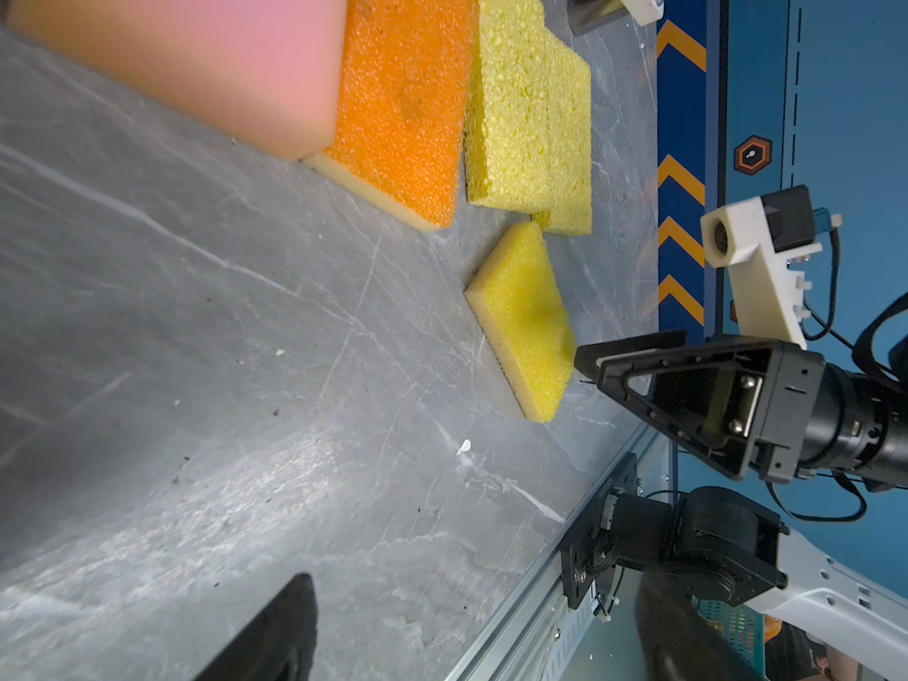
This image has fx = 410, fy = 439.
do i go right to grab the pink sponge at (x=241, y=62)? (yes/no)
no

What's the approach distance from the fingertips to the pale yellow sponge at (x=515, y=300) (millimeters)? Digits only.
189

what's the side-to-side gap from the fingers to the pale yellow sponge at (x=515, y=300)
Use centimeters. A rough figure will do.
3 right

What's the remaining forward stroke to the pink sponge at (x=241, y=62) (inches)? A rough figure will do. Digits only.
3

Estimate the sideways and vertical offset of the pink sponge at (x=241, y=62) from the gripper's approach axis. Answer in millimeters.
64 left / 106 up

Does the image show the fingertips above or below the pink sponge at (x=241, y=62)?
below

